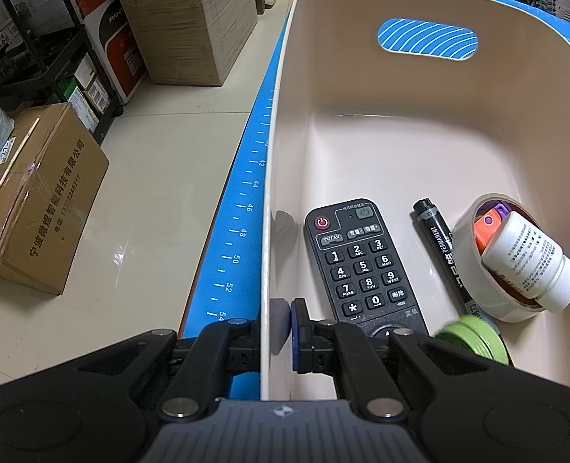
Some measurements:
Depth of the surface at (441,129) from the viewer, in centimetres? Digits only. 26.9
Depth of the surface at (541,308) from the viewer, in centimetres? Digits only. 16.2
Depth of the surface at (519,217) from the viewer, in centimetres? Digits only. 16.2
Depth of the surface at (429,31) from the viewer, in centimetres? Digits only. 34.0
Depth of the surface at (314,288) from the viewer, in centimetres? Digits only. 20.6
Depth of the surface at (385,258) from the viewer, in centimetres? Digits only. 20.1
